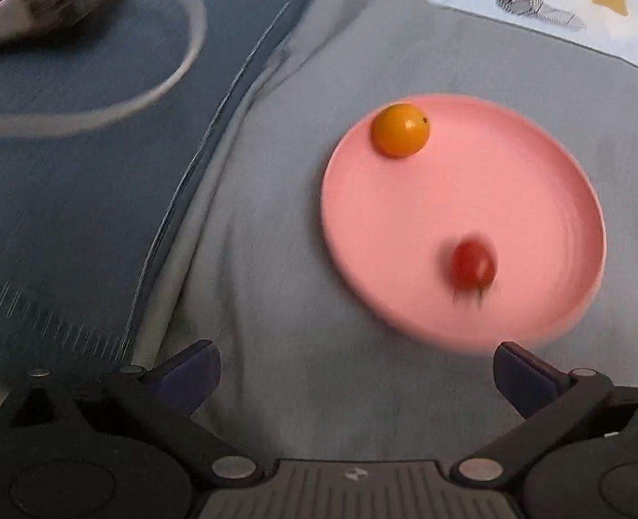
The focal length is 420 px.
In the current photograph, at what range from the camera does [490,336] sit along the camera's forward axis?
9.14 inches

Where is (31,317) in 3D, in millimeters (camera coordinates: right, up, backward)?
(-121, -25, -145)

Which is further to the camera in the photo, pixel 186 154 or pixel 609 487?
pixel 186 154

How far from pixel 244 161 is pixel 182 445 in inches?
9.67

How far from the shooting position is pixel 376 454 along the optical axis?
0.22 meters

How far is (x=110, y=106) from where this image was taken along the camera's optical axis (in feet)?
0.56

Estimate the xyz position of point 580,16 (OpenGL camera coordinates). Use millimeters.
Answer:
(331, 314, -398)

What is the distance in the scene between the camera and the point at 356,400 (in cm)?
22.7

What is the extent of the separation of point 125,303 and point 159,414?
0.14 meters

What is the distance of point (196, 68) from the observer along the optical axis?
0.24 metres

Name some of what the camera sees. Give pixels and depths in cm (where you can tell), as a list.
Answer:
- white cable (198, 25)
- phone (32, 1)
- orange (399, 129): 27.6 cm
- blue cushion (89, 159): 16.9 cm
- grey bed sheet (428, 52): 36.0 cm
- pink plate (541, 182): 28.0 cm

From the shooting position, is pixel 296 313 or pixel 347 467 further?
pixel 296 313

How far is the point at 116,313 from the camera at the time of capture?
197 mm

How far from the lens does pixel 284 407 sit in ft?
0.73

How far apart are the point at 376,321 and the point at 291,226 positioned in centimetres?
8.2

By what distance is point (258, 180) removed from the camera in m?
0.28

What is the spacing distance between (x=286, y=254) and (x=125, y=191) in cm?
10.6

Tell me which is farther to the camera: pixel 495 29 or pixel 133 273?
pixel 495 29
